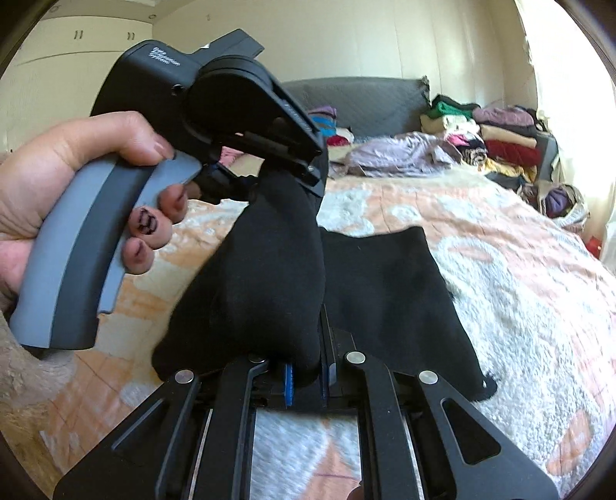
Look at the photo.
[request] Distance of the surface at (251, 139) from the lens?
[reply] 11.9 cm.
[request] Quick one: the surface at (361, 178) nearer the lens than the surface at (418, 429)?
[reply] No.
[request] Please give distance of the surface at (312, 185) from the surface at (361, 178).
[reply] 54.4 cm.
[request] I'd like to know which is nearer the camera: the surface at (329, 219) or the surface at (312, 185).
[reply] The surface at (312, 185).
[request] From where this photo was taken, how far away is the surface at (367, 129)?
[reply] 170.3 cm.
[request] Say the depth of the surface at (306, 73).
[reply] 174.4 cm.
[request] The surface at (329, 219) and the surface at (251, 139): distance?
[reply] 29.3 cm.
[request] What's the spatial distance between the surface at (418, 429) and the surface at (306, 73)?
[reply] 241.4 cm.
